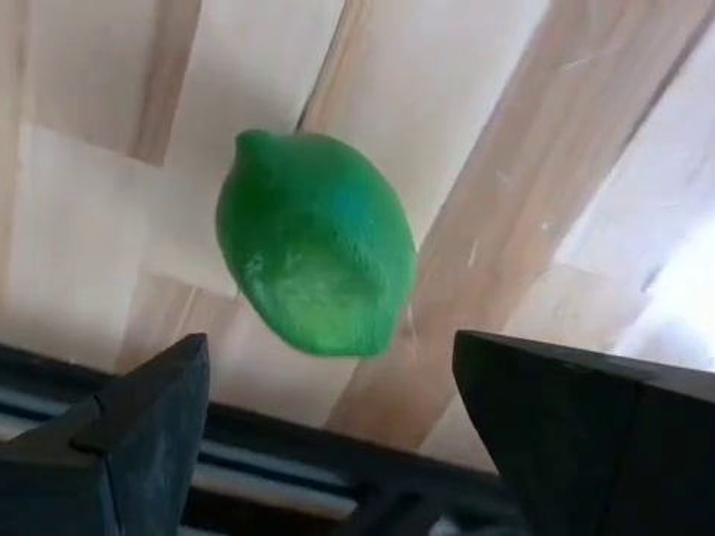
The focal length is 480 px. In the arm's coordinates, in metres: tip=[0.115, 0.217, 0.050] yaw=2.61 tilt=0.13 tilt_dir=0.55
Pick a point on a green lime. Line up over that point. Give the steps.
Green lime: pixel (316, 267)
Spot straight below the gripper: (335, 318)
Gap right in the picture ≈ -0.005 m
Gap up in the picture ≈ 0.014 m
Picture right, in the arm's axes = (cos(yaw), sin(yaw)) = (cos(2.61), sin(2.61)) = (-0.862, 0.507)
Picture up, in the arm's axes = (-sin(yaw), cos(yaw)) = (-0.507, -0.862)
Move = gap right × picture right + gap up × picture up = -0.005 × (-0.862, 0.507) + 0.014 × (-0.507, -0.862) = (-0.003, -0.015) m
Goal = tip + move = (0.115, 0.217) + (-0.003, -0.015) = (0.112, 0.202) m
Distance to move = √((-0.003)² + (-0.015)²) = 0.015 m
Lined up to begin with (within 0.02 m)? 0.015 < 0.02, so yes
